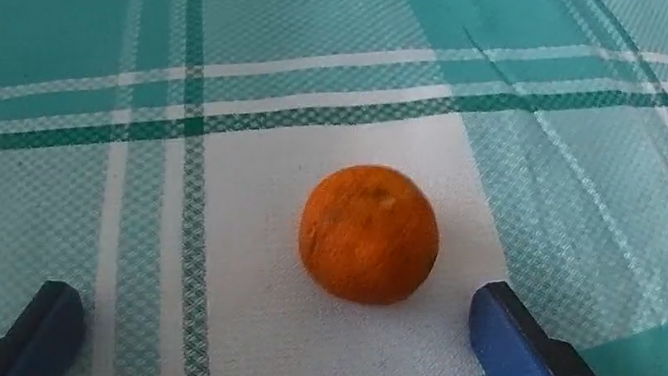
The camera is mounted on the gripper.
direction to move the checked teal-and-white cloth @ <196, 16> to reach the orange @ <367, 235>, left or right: right
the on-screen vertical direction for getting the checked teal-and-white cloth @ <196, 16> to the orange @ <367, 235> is down
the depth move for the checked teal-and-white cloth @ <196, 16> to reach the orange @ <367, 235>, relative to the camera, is closer
